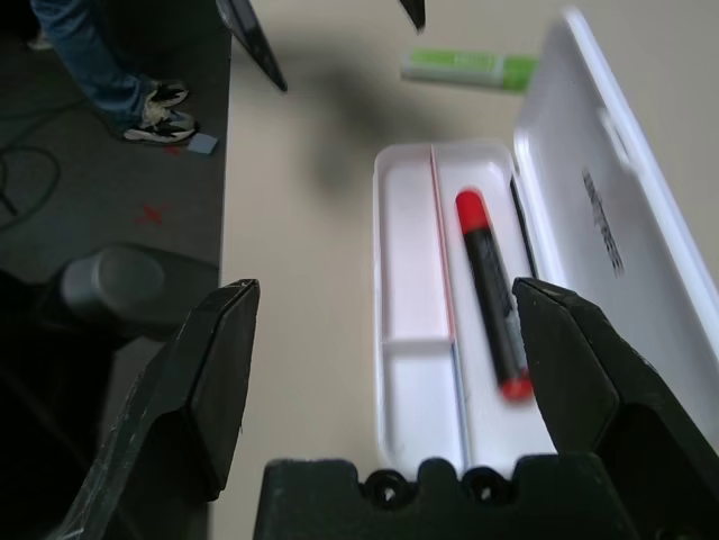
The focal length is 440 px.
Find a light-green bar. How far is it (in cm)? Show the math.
Position in the image: (470, 66)
Edges: (468, 86), (470, 52)
Apparent size = √((470 − 468)² + (86 − 52)²) = 34 px
Physical size ≈ 2.7 cm
Distance from the camera = focal length × physical size / apparent size = 440 × 2.7 / 34 = 34.9 cm
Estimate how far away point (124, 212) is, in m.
1.274
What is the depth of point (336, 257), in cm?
26.1
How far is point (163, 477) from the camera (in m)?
0.073
